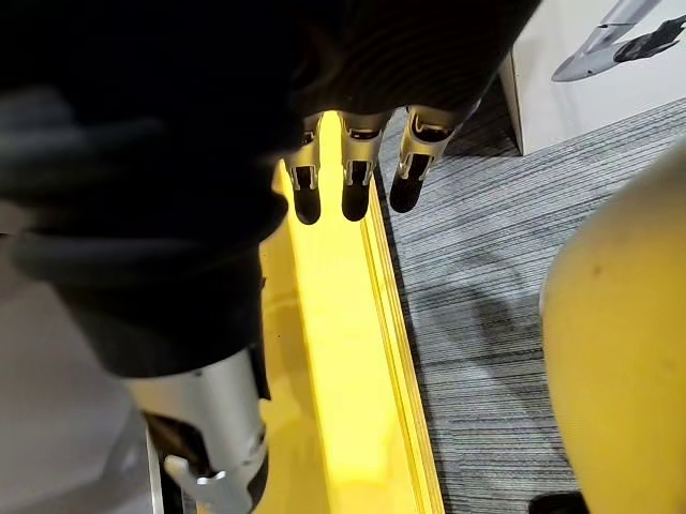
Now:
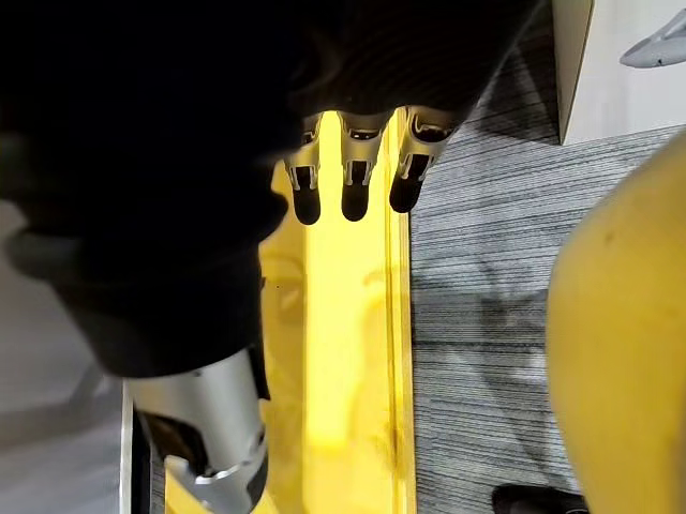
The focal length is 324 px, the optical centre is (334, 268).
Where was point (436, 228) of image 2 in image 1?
[421, 252]
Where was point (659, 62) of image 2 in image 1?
[590, 72]
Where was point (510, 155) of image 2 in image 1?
[476, 173]
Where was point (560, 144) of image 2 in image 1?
[520, 154]
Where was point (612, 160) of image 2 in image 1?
[574, 160]
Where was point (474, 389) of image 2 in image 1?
[489, 403]
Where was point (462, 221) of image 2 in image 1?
[444, 241]
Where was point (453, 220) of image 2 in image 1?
[435, 241]
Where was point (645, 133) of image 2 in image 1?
[599, 130]
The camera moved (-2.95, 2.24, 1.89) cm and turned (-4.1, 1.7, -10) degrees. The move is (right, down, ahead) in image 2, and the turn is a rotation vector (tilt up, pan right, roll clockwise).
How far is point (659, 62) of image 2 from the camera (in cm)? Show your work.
Match in image 1: (590, 72)
Lens distortion: too large to triangulate
Depth ≈ 28.6 cm
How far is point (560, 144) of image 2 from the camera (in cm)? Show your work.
Match in image 1: (520, 154)
Lens distortion: small
Corrected for the turn = (520, 154) rotated by (4.1, -1.7, 10) degrees = (531, 164)
Disparity in x = 531 − 560 = -29 px
Pixels from centre = 531 − 334 = 197 px
Depth = (focal length × move right − pixels from centre × move ahead) ÷ disparity = (324 × (-2.95) − 197 × 1.89) ÷ (-29) = (-955.8 − 372.33) ÷ (-29) = -1328.13 ÷ (-29) = 45.8 cm
